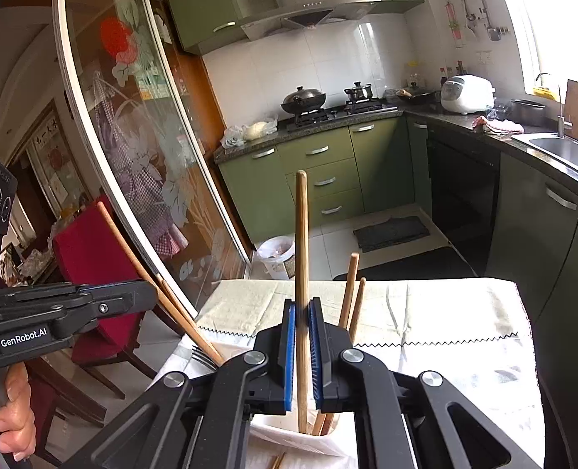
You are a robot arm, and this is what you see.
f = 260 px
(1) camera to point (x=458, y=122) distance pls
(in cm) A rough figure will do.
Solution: 90
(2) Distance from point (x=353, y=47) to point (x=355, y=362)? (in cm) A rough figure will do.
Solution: 223
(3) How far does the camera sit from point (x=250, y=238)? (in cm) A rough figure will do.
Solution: 193
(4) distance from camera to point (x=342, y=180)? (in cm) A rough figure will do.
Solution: 167
